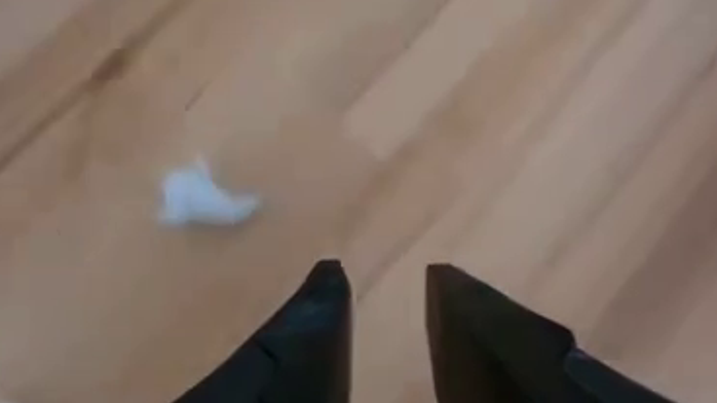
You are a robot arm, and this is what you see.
In the gripper's forward direction, the gap from the tips to the white ghost seen at [199, 203] measures 9 cm.
The left-right offset of the white ghost seen at [199, 203] with respect to the end effector is 6 cm left.
